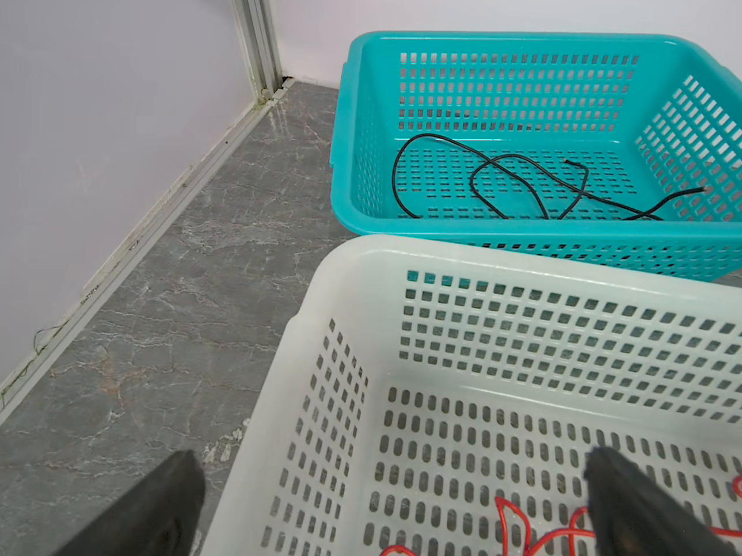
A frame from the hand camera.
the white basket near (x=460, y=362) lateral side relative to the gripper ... right
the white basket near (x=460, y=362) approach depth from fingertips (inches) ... 6.1
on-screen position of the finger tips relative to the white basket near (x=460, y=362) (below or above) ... below
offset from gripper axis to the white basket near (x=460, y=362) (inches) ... right: 2.2, then down: 4.0
